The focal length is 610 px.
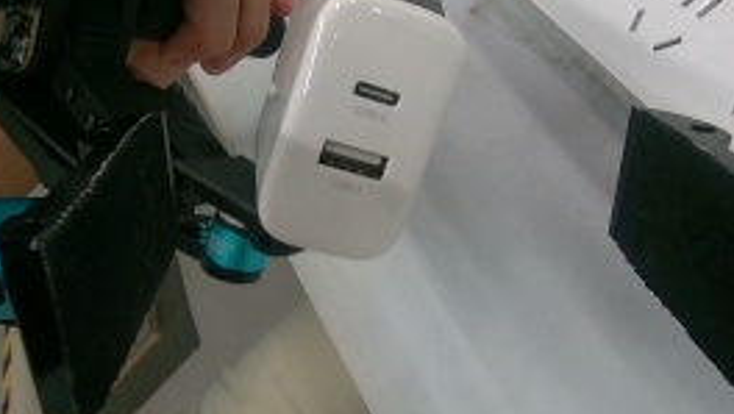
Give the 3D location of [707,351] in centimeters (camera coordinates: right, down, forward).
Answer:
(4.9, 2.1, 9.0)

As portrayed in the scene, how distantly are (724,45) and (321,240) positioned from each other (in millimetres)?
124

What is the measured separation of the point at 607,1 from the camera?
0.625 feet

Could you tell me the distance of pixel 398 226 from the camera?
11.7 centimetres

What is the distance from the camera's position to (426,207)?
246 millimetres

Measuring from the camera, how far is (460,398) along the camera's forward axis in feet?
0.680

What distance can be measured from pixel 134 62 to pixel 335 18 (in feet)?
0.414

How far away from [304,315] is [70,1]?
31.7cm

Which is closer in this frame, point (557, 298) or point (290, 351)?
point (557, 298)

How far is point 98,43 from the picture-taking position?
0.163 metres

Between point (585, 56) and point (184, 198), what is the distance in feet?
0.444

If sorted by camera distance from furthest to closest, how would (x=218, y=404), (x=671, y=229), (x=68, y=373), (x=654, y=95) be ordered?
(x=218, y=404), (x=654, y=95), (x=671, y=229), (x=68, y=373)

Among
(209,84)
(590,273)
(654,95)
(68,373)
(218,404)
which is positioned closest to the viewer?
(68,373)

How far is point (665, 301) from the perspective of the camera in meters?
0.100

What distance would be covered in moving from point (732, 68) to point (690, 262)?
9.2cm

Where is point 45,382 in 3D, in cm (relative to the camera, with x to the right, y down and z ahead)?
(-4.1, 2.2, 7.6)

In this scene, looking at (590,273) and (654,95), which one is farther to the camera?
(590,273)

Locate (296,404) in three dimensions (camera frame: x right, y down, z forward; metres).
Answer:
(-0.048, 0.131, 0.406)

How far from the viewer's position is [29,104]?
0.513ft

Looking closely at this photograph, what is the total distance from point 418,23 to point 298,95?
0.024 metres

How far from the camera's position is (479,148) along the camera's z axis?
240 millimetres

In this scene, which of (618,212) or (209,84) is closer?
(618,212)

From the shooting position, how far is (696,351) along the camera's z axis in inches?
6.61
